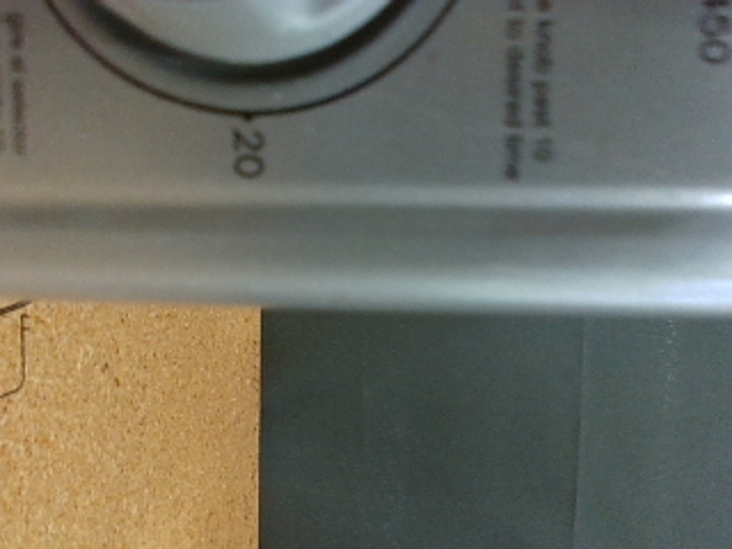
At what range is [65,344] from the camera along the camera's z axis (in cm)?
23.4

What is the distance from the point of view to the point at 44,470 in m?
0.23

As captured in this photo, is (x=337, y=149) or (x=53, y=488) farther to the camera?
(x=53, y=488)

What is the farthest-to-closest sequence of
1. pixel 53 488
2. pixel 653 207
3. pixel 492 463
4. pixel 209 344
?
pixel 492 463 → pixel 209 344 → pixel 53 488 → pixel 653 207

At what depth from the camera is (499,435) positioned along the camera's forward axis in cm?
41.2

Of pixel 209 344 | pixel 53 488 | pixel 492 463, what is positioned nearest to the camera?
pixel 53 488

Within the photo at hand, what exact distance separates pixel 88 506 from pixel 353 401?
0.20 metres

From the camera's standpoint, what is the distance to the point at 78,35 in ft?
0.20

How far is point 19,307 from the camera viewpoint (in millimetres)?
211

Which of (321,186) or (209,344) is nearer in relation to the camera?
(321,186)

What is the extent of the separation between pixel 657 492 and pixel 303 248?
0.40 meters

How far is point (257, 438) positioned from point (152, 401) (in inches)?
5.92

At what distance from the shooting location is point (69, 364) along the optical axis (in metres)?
0.24

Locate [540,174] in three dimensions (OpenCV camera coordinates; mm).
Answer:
(14, -8, 61)

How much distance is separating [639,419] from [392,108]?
37.7 cm

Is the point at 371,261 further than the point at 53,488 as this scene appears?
No

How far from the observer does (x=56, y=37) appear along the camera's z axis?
63 millimetres

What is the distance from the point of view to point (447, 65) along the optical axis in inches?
2.42

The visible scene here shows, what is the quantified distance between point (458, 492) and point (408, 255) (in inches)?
15.19

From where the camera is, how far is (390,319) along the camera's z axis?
420 mm

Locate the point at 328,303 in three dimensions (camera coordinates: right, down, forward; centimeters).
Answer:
(-0.5, 0.3, 6.5)

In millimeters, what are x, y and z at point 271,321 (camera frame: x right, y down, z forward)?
(-66, 31, 435)

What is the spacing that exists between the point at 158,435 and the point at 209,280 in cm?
26.2
